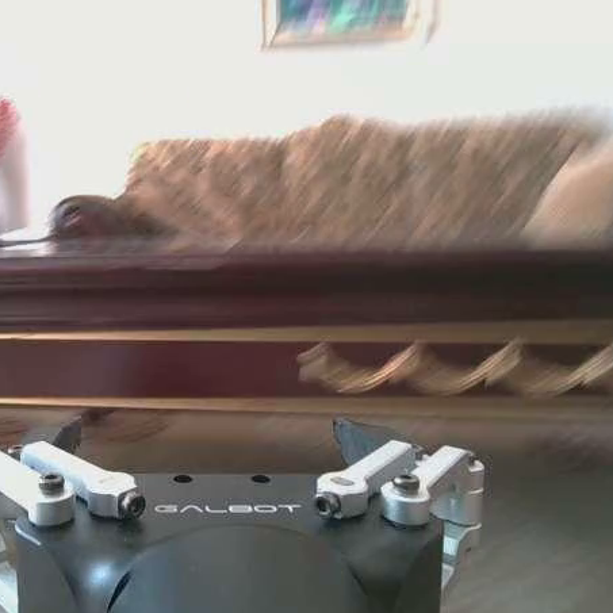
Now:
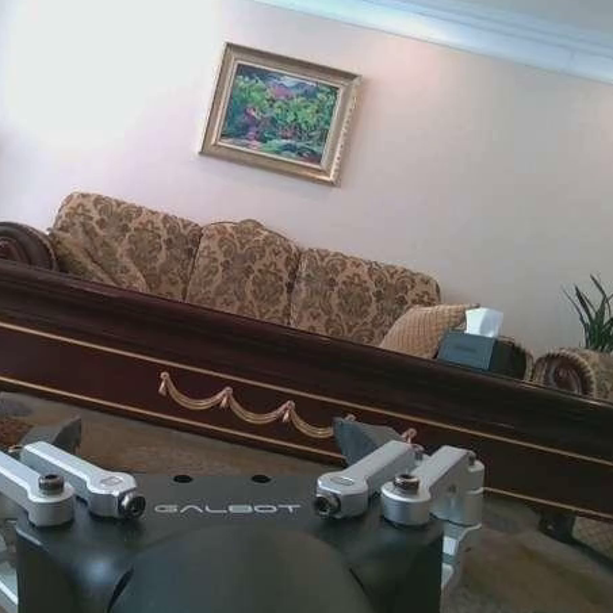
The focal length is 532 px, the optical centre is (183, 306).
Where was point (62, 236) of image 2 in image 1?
[132, 196]
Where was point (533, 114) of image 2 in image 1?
out of view
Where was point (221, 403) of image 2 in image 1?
[390, 378]
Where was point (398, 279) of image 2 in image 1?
[535, 138]
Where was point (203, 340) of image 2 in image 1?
[349, 297]
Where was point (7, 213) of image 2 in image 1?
[74, 185]
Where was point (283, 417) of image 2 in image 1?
[488, 377]
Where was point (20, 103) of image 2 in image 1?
[54, 64]
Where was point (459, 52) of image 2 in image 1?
out of view
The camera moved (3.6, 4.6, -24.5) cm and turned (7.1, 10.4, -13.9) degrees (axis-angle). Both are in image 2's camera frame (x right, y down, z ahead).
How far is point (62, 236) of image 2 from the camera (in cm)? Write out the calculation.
In image 1: (132, 196)
Lens distortion: small
With the camera's turn undone = (132, 196) rotated by (-7.1, -10.4, 13.9) degrees = (55, 240)
Parallax in x = 55 − 62 = -7 px, too small to triangulate
Depth by eye ≈ 226.1 cm
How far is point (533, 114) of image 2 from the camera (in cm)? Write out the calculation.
In image 1: out of view, so can't triangulate
Depth by eye ≈ 304.7 cm
